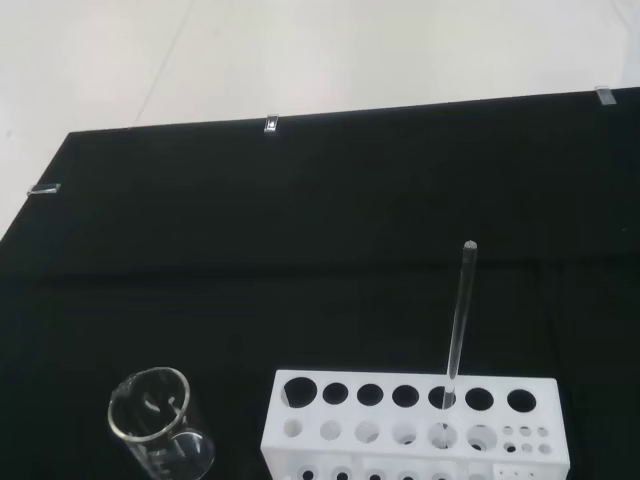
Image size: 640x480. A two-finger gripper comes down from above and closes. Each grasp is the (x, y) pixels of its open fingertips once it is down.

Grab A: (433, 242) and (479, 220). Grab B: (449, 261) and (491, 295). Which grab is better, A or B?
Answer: B

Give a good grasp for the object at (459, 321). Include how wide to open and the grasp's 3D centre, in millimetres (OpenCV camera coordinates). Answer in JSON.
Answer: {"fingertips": [[448, 267], [479, 296]], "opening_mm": 31, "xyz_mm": [92, 27, 399]}

